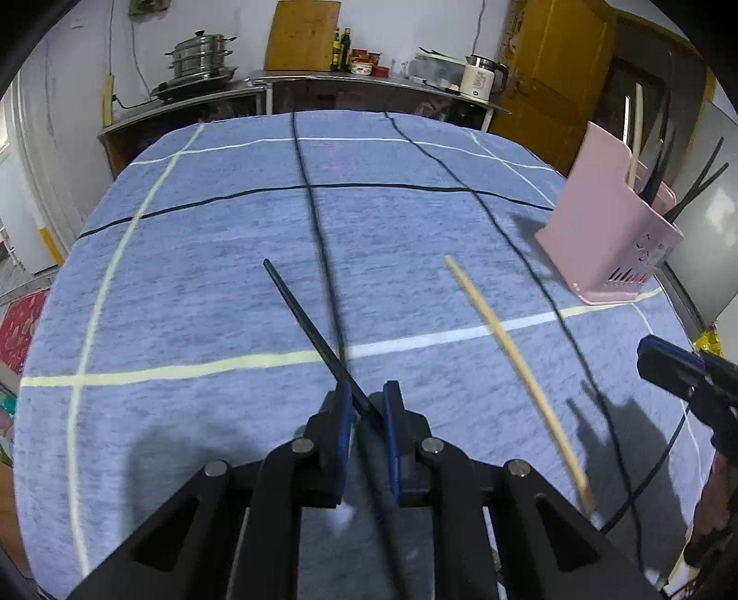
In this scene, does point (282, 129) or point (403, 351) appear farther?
point (282, 129)

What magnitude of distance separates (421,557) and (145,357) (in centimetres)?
16.6

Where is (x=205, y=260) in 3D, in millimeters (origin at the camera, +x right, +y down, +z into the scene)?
(-104, -37, 163)

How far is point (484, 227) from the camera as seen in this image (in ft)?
0.756

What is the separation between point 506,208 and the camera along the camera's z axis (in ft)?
0.859

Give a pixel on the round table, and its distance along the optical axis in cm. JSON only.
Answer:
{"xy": [185, 286], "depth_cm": 14.8}

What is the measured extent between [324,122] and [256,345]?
38.5 centimetres

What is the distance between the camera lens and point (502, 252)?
0.212 m

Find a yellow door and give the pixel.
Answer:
[554, 69]

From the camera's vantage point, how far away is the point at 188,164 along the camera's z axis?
24.7cm

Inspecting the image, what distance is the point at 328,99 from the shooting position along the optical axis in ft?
3.619

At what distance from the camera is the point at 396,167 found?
0.276m

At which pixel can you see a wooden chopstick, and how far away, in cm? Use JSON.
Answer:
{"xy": [520, 364], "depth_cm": 14.8}

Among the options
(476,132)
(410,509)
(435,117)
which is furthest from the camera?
(435,117)

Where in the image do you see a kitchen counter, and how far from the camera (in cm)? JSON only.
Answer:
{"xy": [327, 76], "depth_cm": 80.1}

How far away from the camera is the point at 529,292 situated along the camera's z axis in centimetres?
18.9

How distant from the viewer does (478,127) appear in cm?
112.9

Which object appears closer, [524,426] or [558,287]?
[524,426]

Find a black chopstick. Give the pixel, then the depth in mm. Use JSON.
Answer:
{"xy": [302, 319], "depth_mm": 149}

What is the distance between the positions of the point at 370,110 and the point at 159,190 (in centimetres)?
140.1

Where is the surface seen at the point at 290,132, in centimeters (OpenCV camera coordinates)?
(-10.2, -25.3, 32.1)

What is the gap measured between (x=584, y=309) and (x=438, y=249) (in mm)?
141
